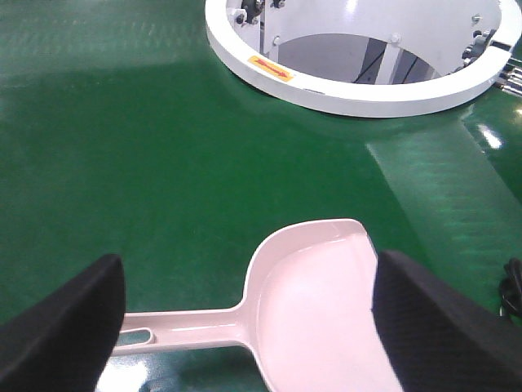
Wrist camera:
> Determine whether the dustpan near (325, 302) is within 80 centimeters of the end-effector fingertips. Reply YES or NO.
YES
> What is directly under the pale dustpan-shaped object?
A dark green surface
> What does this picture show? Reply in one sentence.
A pale pinkish-white dustpan with a handle lies on a dark green surface, with part of a white curved ring visible at the top.
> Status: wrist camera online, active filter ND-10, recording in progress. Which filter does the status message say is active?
The active filter is ND-10.
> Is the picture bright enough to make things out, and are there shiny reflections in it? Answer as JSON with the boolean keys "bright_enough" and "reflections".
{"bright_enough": true, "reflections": true}
